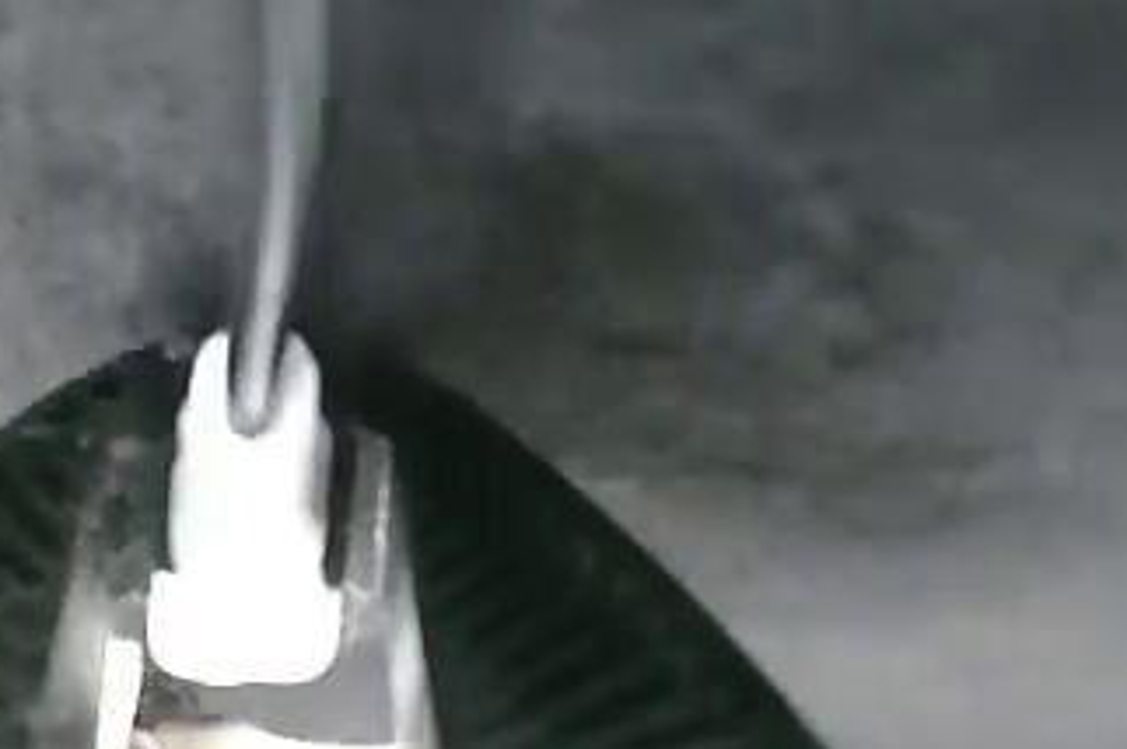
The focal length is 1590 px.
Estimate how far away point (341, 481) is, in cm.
12.6
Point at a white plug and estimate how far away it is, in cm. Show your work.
Position in the image: (246, 610)
Opposite edges: (173, 509), (327, 509)
Apparent size = 327 - 173 = 154 px
Actual size ≈ 1.2 cm
Depth = focal length × actual size / apparent size = 1590 × 1.2 / 154 = 12.4 cm
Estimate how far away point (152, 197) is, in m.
0.111
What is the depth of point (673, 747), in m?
0.090
